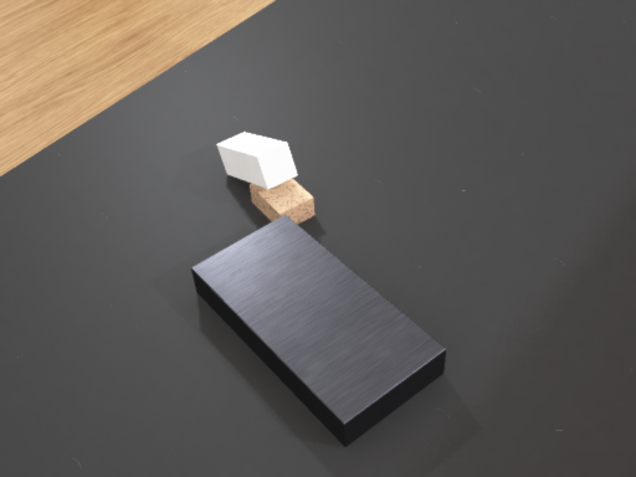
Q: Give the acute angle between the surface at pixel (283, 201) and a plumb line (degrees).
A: Approx. 90°.
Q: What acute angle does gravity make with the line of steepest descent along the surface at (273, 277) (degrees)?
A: Approx. 90°.
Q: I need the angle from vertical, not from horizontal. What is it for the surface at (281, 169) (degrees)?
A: Approx. 24°.
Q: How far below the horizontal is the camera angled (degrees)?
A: Approx. 44°.
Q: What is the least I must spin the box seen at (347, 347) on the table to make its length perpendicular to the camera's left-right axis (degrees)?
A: Approx. 36°.
